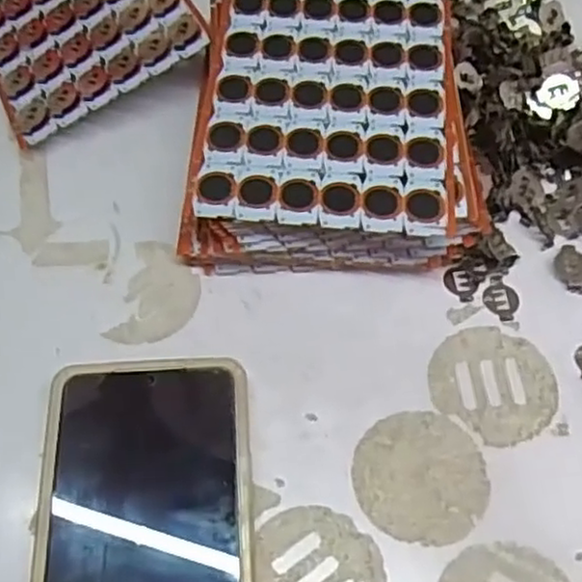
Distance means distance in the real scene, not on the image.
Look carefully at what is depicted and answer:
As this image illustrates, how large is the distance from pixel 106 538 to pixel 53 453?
0.041 metres

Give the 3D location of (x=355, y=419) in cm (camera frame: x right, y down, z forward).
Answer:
(2.7, 5.5, 30.4)

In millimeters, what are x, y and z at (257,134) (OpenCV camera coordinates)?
(-16, -73, 327)

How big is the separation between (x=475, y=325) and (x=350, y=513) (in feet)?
0.340

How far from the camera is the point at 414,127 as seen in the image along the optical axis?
1.081 feet

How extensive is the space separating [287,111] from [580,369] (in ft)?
0.579

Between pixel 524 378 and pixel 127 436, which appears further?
pixel 524 378

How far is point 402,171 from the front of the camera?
317 mm

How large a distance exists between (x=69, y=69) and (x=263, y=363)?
0.646 ft

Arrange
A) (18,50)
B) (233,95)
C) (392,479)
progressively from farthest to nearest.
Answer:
(18,50), (233,95), (392,479)

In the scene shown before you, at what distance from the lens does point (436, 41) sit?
1.171 feet

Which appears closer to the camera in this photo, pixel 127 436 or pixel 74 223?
pixel 127 436

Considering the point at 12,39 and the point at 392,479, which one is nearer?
the point at 392,479

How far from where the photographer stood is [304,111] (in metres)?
0.334

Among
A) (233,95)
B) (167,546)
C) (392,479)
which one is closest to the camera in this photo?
(167,546)

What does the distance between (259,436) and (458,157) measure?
0.506 feet

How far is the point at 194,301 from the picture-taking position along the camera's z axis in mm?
329

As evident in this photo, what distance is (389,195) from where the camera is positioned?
12.22 inches

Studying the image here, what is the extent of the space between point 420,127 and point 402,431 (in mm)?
139

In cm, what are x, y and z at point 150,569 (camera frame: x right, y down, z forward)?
(-5.2, 10.4, 26.1)

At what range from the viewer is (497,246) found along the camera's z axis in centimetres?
33.8

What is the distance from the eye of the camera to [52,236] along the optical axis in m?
0.344

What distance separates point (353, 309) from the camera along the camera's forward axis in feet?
1.079
